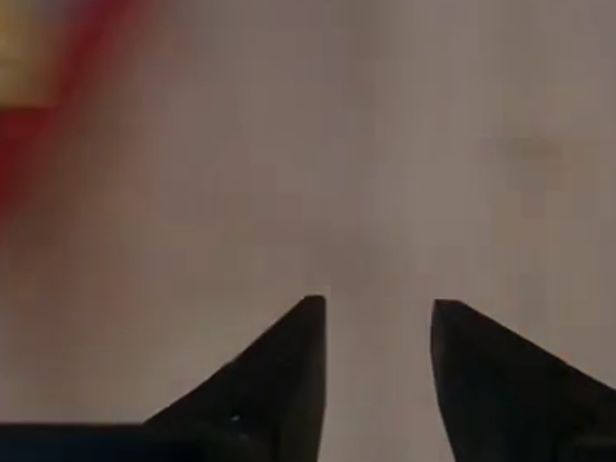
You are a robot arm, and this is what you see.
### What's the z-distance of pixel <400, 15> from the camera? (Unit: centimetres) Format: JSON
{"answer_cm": 21.2}

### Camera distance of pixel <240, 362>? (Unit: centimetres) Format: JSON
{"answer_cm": 7.6}

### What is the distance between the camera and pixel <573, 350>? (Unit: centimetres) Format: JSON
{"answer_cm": 22.6}

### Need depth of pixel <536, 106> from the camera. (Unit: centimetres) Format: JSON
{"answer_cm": 21.8}

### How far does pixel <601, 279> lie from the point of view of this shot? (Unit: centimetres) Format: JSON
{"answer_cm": 22.5}

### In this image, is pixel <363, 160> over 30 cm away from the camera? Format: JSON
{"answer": false}

